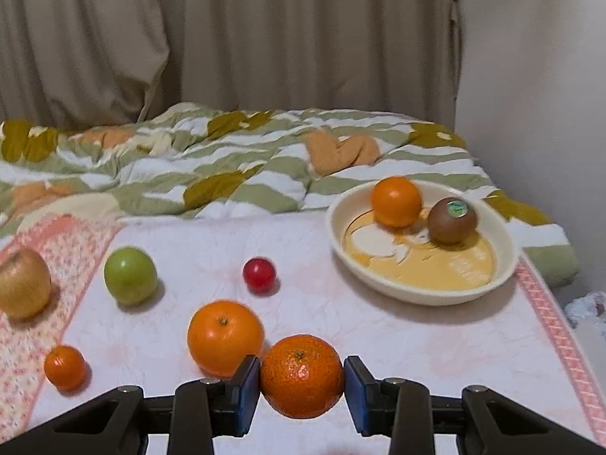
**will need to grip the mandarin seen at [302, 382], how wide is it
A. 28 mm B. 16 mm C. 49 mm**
A.

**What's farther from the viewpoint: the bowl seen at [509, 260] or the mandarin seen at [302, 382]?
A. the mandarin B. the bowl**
B.

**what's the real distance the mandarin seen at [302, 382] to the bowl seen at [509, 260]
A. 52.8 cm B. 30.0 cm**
B.

